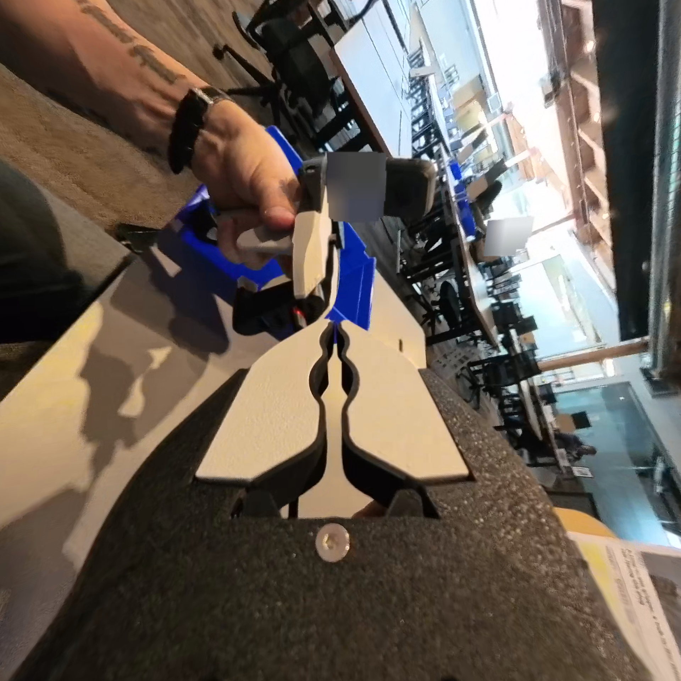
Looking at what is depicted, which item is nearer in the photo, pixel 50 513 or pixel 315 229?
pixel 315 229

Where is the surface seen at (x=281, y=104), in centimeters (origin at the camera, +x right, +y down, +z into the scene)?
(-41.7, -166.8, 201.6)

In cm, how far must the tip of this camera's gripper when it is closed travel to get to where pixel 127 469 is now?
24.8

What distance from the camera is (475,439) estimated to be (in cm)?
7.2

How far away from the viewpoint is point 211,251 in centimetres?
37.3

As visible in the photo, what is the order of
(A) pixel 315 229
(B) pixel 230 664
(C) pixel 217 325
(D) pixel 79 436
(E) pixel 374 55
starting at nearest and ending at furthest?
(B) pixel 230 664, (A) pixel 315 229, (D) pixel 79 436, (C) pixel 217 325, (E) pixel 374 55

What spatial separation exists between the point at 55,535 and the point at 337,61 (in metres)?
1.818

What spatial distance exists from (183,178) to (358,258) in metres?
1.260

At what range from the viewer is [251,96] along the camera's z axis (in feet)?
6.545

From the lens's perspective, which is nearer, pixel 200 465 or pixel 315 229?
pixel 200 465

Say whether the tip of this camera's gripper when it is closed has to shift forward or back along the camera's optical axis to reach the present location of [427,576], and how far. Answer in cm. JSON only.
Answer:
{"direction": "back", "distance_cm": 9.8}

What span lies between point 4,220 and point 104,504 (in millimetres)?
348

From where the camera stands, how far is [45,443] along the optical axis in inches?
8.57

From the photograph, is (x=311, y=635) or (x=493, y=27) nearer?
(x=311, y=635)

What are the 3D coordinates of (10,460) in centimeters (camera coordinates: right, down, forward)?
(-23.3, 8.5, 20.2)

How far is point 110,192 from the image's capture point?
108.7cm

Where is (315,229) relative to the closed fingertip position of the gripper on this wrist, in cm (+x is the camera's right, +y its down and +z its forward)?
(-1.3, -5.9, 2.8)

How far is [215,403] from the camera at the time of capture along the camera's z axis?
82 millimetres

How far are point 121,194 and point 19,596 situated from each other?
135.0 centimetres

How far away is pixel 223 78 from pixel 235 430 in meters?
2.534

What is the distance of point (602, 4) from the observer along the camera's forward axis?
2661mm

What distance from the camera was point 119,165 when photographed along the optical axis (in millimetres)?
1141

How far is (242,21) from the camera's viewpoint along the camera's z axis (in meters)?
2.176

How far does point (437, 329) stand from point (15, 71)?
4.023 metres

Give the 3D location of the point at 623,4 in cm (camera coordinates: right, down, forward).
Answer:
(260.1, -309.4, 263.1)

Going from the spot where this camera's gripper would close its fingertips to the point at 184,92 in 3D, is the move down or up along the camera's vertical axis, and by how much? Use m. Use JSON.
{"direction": "up", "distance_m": 0.186}

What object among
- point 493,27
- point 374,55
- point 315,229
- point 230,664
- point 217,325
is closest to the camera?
point 230,664
